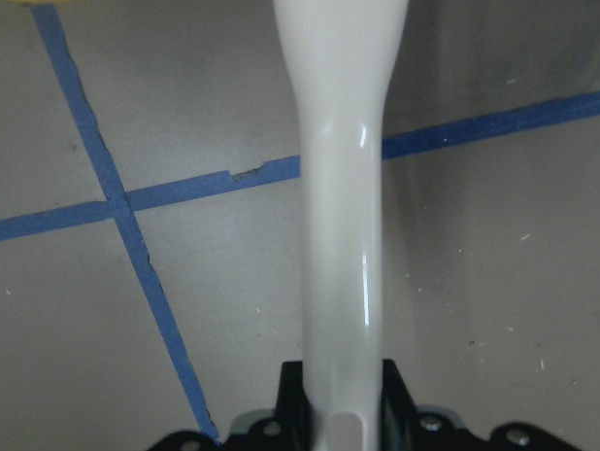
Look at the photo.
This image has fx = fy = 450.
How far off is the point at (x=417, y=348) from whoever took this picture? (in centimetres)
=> 23.3
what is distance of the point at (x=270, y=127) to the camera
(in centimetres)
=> 19.2
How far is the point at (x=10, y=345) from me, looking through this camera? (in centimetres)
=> 24.4
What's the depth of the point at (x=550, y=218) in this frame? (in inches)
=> 8.0
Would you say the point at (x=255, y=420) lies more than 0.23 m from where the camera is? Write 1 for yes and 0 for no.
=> 0
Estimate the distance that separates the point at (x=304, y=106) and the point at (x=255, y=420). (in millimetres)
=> 82
